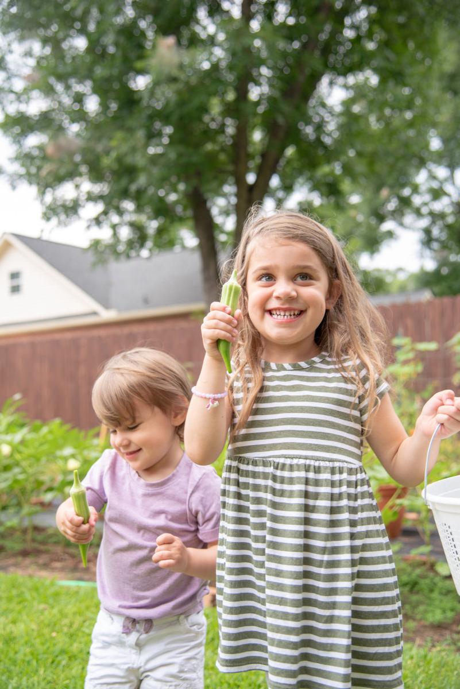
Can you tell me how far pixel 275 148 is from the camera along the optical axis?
11.2 m

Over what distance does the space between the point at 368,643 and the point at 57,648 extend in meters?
1.60

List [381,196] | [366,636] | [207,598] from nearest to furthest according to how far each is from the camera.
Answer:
[366,636] < [207,598] < [381,196]

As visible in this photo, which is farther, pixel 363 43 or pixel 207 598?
pixel 363 43

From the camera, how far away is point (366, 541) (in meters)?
1.53

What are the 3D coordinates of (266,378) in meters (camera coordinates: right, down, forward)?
(0.09, 0.08, 1.67)

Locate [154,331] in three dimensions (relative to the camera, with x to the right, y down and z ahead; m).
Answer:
(-1.24, -0.21, 11.11)

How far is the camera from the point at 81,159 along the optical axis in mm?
11039

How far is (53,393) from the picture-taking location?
11.4 m

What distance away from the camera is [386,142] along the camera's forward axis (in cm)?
1370

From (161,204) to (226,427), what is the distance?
31.0 feet

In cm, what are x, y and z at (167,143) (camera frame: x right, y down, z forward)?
(-94, -300, 1004)

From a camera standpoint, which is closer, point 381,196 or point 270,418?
point 270,418

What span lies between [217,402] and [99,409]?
438 mm

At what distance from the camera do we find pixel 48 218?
36.8 feet

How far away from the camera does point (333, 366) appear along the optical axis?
1664mm

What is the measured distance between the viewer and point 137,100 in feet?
34.5

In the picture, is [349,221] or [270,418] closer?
[270,418]

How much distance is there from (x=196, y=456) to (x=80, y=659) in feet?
4.76

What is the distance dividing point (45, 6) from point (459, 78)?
39.4 ft

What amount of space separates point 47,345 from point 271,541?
35.3 feet

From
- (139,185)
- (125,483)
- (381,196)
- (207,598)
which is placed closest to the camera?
(125,483)

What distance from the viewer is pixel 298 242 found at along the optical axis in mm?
1645
